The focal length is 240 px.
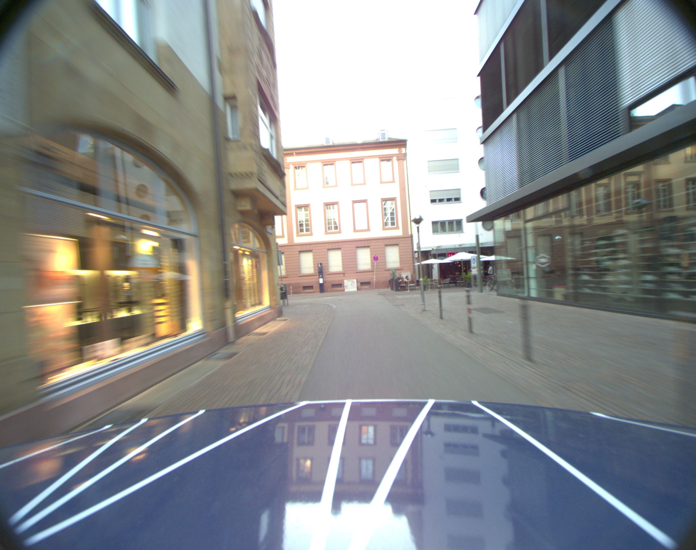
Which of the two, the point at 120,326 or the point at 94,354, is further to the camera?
the point at 120,326

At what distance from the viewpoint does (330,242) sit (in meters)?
22.9

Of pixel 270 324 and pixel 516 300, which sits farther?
pixel 516 300

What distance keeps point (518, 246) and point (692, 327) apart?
66.8 feet

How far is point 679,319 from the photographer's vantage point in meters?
5.54

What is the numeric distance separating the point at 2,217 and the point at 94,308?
1.61 metres

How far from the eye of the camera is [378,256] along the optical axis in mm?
22955

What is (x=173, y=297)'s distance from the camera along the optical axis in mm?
4843

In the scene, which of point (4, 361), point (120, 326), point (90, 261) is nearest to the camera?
point (4, 361)

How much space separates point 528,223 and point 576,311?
3582 millimetres

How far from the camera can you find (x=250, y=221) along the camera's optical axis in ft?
25.0

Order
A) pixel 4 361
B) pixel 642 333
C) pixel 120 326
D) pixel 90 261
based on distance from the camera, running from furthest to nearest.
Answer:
1. pixel 120 326
2. pixel 642 333
3. pixel 90 261
4. pixel 4 361

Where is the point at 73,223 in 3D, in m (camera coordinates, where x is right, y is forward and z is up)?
(-3.31, 2.93, 0.66)

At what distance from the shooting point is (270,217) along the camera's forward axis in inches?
333

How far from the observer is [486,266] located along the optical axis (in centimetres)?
2562

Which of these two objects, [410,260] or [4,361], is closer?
[4,361]

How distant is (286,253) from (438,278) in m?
14.5

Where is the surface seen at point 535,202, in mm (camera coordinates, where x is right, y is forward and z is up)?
(6823, 8970, 2741)

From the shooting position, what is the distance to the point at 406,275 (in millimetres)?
22538

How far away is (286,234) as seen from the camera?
75.9ft

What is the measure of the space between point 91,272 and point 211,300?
206 cm

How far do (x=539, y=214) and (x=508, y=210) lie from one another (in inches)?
42.3

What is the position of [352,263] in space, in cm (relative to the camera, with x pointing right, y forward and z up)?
(31, 2301, 131)
